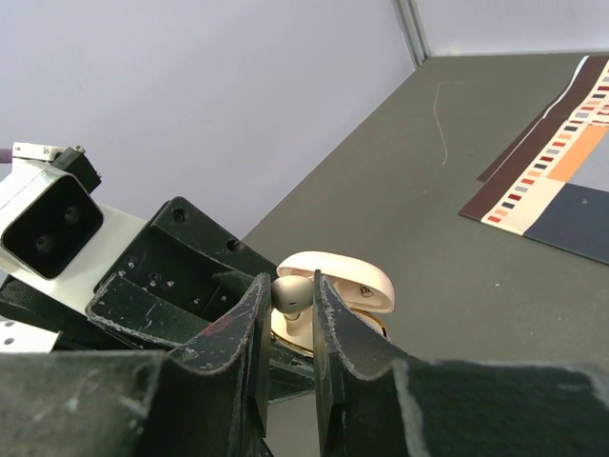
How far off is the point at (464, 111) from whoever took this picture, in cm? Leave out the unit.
60.5
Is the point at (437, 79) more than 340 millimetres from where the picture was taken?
Yes
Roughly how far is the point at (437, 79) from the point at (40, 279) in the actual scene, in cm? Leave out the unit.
72.9
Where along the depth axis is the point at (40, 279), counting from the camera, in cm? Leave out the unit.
17.7
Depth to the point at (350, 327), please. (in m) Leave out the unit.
0.092
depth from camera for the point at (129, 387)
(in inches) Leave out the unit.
1.3
